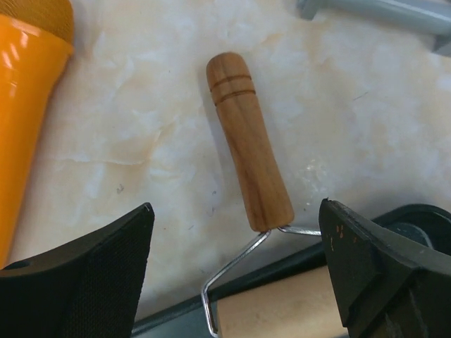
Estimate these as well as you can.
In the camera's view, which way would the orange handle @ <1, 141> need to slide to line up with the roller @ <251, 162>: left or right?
right
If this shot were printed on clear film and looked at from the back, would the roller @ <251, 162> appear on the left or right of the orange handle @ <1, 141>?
left
